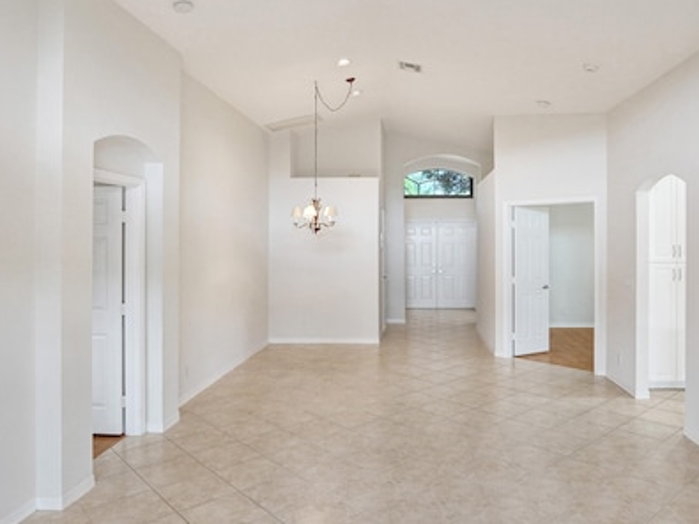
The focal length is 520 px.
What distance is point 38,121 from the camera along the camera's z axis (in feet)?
10.4

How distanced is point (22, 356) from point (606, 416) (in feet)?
14.8

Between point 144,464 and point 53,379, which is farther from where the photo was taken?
point 144,464

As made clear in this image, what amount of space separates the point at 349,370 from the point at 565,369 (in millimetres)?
2736

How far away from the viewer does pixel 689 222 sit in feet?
12.7

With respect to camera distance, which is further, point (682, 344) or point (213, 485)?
point (682, 344)

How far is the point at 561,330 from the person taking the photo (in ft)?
30.8

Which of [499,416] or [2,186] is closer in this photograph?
[2,186]

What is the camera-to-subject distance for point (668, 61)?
158 inches

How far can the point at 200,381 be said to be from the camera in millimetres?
5727

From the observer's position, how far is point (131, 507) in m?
3.25

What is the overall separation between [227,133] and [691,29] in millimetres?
4855

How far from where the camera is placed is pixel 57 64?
315 centimetres

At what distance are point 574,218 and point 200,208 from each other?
7249mm

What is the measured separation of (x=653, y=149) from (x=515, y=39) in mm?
1721

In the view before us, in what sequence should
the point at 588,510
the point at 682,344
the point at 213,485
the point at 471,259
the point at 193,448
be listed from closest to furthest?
the point at 588,510 → the point at 213,485 → the point at 193,448 → the point at 682,344 → the point at 471,259

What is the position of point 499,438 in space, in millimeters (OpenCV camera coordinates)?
(1239, 1436, 4122)

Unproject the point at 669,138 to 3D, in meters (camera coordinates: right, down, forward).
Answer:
(2.80, -1.07, 4.21)

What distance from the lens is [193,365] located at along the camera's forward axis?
18.3ft

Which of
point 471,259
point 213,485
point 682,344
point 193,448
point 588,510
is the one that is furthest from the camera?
point 471,259

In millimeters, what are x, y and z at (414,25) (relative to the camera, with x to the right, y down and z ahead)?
(562, -1982, 4247)

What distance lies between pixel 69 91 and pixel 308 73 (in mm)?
2821

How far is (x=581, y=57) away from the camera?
425 centimetres
